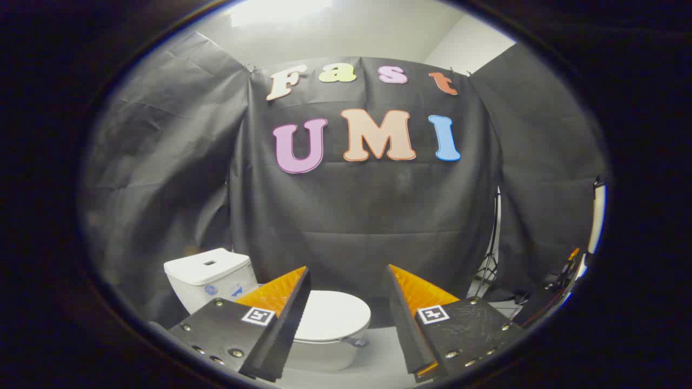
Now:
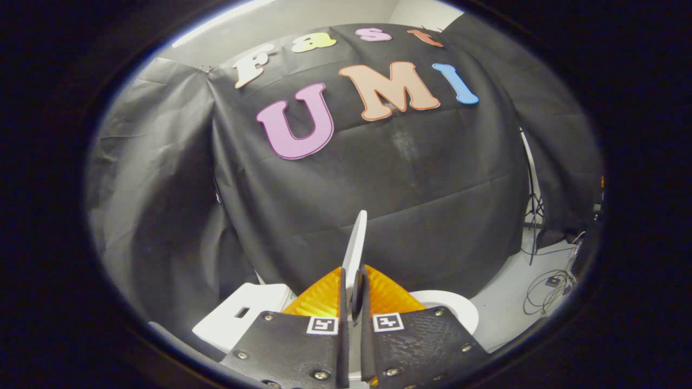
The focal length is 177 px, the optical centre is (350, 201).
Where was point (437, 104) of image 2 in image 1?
[412, 156]
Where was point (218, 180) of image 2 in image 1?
[230, 170]
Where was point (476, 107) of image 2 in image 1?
[452, 164]
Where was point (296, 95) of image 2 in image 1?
[305, 124]
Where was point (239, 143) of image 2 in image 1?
[256, 148]
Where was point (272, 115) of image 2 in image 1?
[283, 134]
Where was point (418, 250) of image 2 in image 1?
[353, 267]
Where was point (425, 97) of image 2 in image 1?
[403, 148]
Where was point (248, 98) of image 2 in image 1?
[272, 112]
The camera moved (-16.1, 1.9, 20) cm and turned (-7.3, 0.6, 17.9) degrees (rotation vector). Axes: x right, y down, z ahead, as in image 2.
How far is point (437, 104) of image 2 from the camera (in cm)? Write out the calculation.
Match in image 1: (412, 156)
Lens distortion: too large to triangulate
Depth ≈ 55.6 cm
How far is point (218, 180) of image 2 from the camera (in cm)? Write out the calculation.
Match in image 1: (230, 170)
Lens distortion: too large to triangulate
Depth ≈ 57.9 cm
